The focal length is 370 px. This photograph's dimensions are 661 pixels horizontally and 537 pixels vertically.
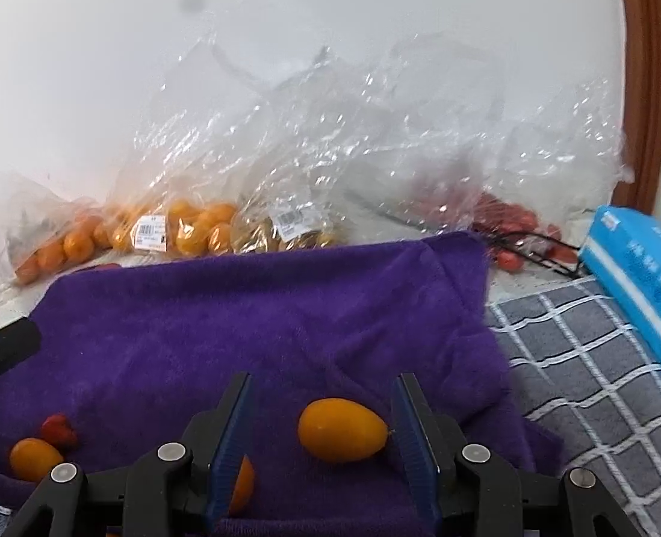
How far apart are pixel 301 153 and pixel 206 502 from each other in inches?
12.38

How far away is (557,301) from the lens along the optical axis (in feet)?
0.812

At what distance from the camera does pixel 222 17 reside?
0.341m

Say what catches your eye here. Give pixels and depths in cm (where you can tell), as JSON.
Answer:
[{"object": "blue tissue pack", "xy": [660, 288]}, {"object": "plain white wall", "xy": [317, 29], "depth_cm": 35.7}, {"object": "grey checked cloth", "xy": [636, 438]}]

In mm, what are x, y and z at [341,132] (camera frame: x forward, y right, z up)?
(311, 10, 119)

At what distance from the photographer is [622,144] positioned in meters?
0.402

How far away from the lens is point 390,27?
356mm

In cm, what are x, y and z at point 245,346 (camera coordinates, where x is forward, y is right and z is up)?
(24.1, -5.7, -5.2)

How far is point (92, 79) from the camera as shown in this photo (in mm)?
358

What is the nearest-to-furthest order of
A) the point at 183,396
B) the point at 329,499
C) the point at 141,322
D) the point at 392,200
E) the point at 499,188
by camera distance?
the point at 329,499
the point at 183,396
the point at 141,322
the point at 392,200
the point at 499,188

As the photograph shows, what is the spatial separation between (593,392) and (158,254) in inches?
15.80

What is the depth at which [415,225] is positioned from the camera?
1.076ft

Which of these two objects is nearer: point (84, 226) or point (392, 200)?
point (392, 200)

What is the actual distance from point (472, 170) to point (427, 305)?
0.434 feet

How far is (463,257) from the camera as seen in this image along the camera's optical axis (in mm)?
290

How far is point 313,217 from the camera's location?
0.337 meters

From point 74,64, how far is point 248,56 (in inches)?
9.50

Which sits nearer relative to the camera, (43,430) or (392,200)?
(43,430)
